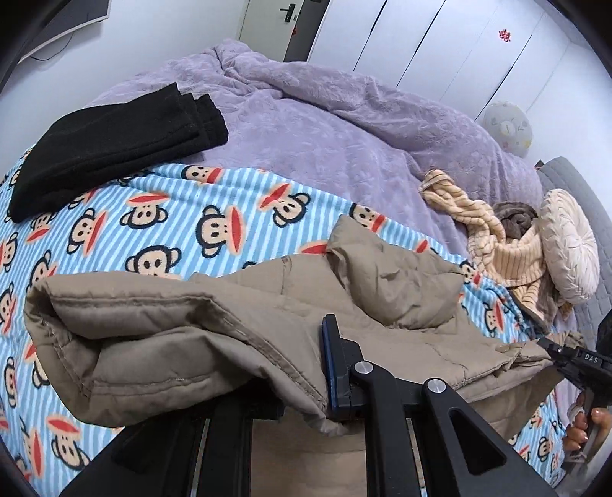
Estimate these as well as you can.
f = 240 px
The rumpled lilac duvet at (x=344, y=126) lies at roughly 0.594 m from the camera.
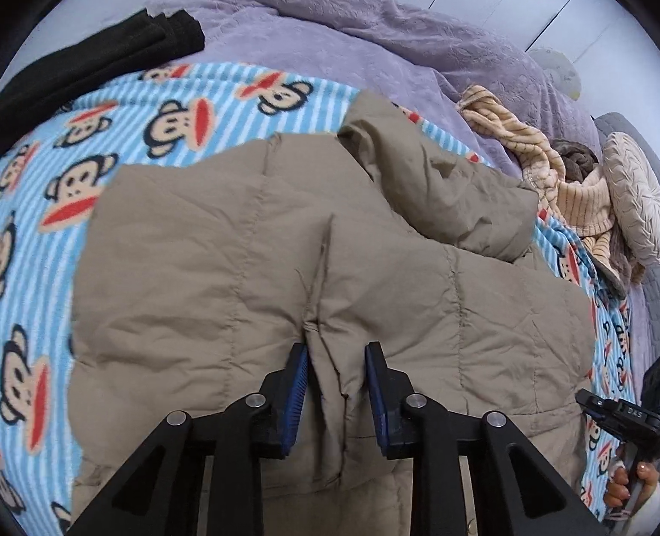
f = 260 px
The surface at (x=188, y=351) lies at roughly 0.100 m from the camera.
